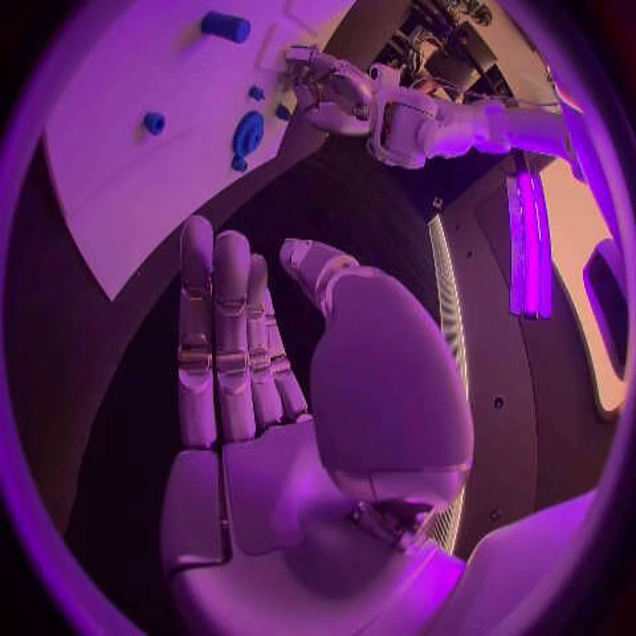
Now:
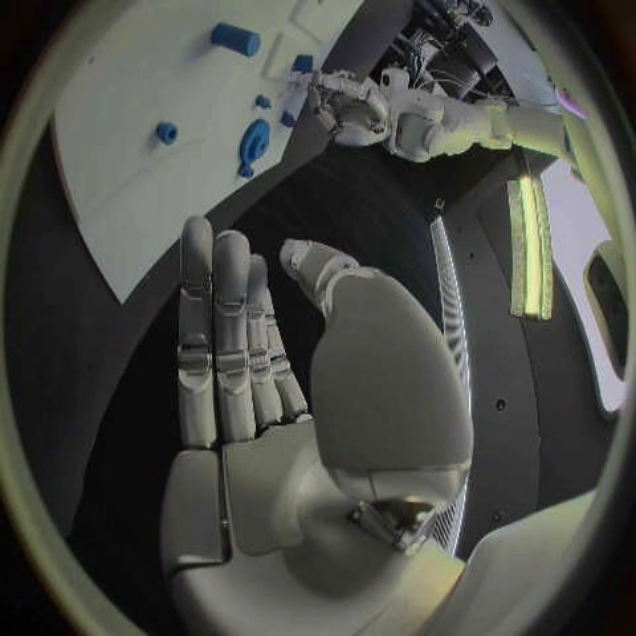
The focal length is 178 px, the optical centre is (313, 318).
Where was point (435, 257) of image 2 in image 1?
[433, 255]
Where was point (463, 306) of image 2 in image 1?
[460, 303]
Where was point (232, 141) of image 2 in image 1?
[225, 133]
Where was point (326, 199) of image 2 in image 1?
[324, 197]
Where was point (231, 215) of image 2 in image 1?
[225, 210]
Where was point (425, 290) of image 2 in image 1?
[424, 289]
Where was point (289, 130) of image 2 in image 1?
[284, 123]
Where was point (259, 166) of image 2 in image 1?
[253, 159]
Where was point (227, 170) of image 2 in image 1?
[219, 163]
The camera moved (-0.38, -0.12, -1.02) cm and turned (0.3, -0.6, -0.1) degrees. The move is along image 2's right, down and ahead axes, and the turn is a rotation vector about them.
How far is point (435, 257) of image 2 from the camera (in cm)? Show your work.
Same point in image 1: (433, 255)
Lens distortion: too large to triangulate
Depth by eye ~ 198.7 cm
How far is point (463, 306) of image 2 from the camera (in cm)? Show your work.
Same point in image 1: (460, 303)
Lens distortion: too large to triangulate
Depth by eye ~ 127.6 cm
